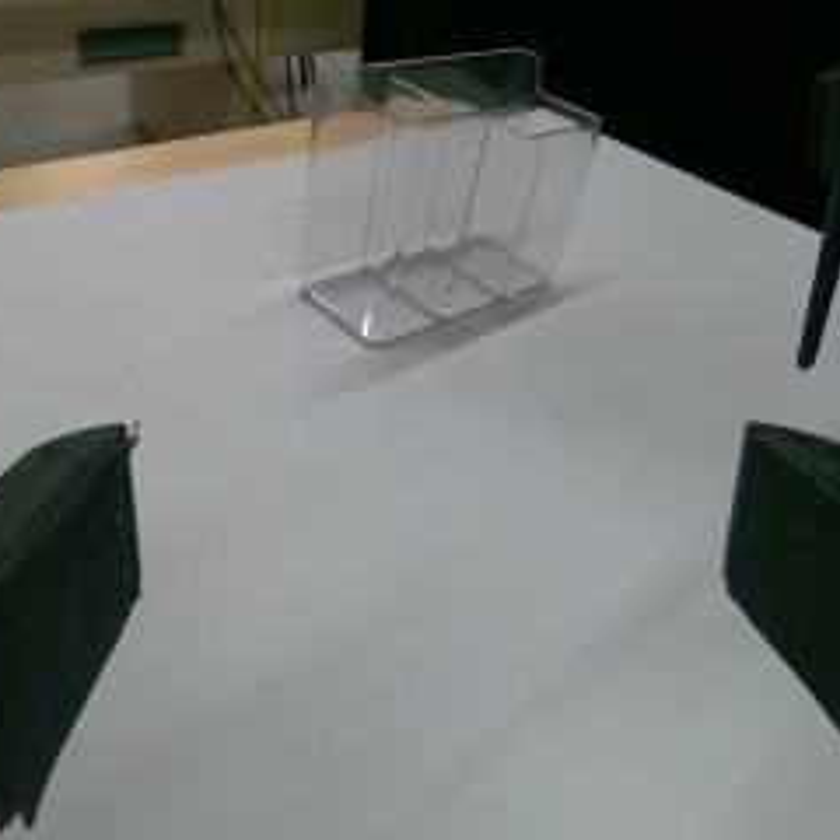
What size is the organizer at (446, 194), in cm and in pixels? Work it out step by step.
Real size ≈ 11.8 cm
Edges: (451, 57), (451, 316)
Apparent size = 316 − 57 = 259 px
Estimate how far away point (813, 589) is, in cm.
8.3
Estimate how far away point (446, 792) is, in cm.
18.9
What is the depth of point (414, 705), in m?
0.206
